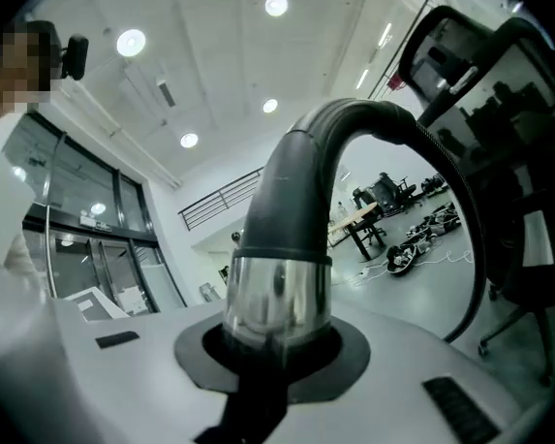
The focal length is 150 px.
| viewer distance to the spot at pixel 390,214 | 3713 millimeters |
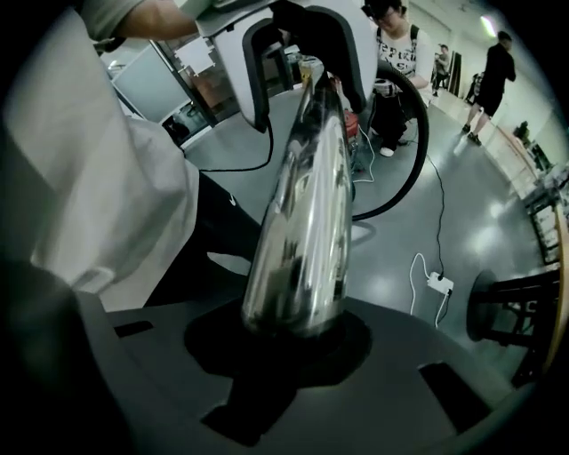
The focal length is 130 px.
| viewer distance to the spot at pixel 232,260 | 975 millimeters |
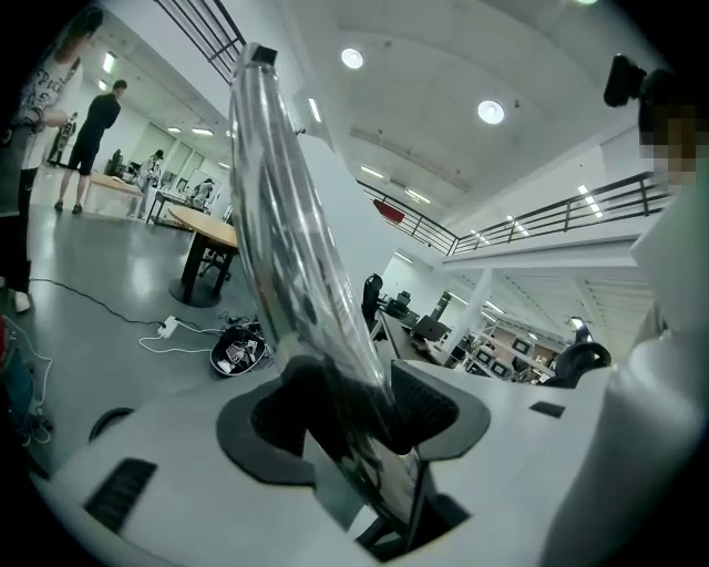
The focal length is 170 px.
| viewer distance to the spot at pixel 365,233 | 3951 millimeters |
